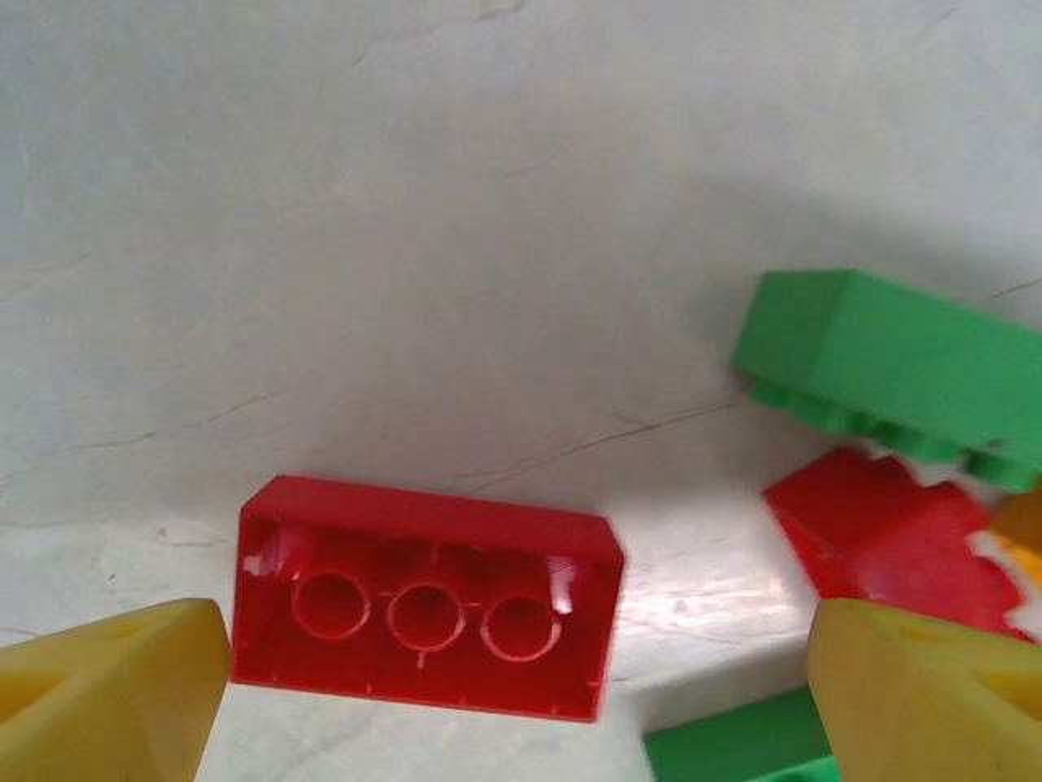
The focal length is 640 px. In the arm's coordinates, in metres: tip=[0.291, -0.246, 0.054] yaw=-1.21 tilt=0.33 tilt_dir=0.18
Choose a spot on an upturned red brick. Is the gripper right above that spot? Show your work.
Upturned red brick: at (427, 598)
Going straight down, the gripper lands at: (511, 590)
Offset right in the picture ~ -0.014 m
Offset up in the picture ~ -0.003 m
Picture right, in the arm's axes = (cos(yaw), sin(yaw)) = (cos(-1.21), sin(-1.21)) = (0.353, -0.936)
Picture up, in the arm's axes = (-sin(yaw), cos(yaw)) = (0.936, 0.353)
Move = offset right * picture right + offset up * picture up = -0.014 * (0.353, -0.936) + (-0.003) * (0.936, 0.353) = (-0.008, 0.012) m
Goal = tip + move = (0.291, -0.246) + (-0.008, 0.012) = (0.283, -0.234) m
Length of the move = sqrt((-0.008)**2 + 0.012**2) = 0.014 m
Lined up (within 0.02 m)? 0.014 < 0.02, so yes
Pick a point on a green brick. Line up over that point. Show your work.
Green brick: at (888, 367)
Going straight down, the gripper lands at: (511, 590)
Offset right in the picture ~ 0.055 m
Offset up in the picture ~ 0.038 m
Picture right, in the arm's axes = (cos(yaw), sin(yaw)) = (cos(-1.21), sin(-1.21)) = (0.353, -0.936)
Picture up, in the arm's axes = (-sin(yaw), cos(yaw)) = (0.936, 0.353)
Move = offset right * picture right + offset up * picture up = 0.055 * (0.353, -0.936) + 0.038 * (0.936, 0.353) = (0.055, -0.038) m
Goal = tip + move = (0.291, -0.246) + (0.055, -0.038) = (0.346, -0.284) m
Length of the move = sqrt(0.055**2 + (-0.038)**2) = 0.067 m
Already lined up (within 0.02 m)? 0.067 >= 0.02, so no
